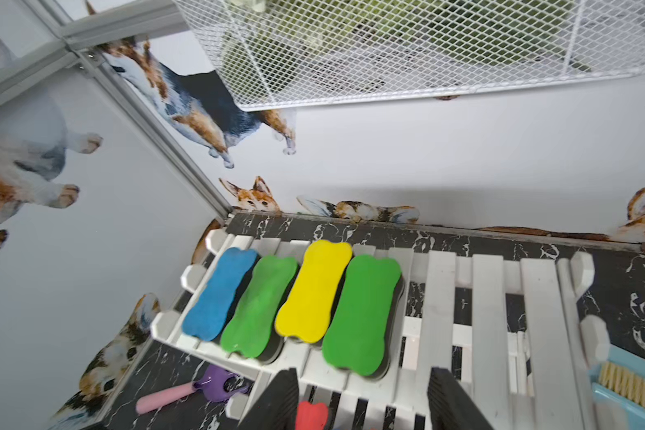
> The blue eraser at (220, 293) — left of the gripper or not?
yep
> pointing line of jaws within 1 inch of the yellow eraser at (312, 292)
nope
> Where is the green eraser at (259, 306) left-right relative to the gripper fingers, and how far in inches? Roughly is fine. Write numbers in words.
left: three inches
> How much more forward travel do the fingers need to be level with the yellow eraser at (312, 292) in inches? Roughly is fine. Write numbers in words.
four inches
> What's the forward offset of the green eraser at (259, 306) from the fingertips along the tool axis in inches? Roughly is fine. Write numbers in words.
four inches
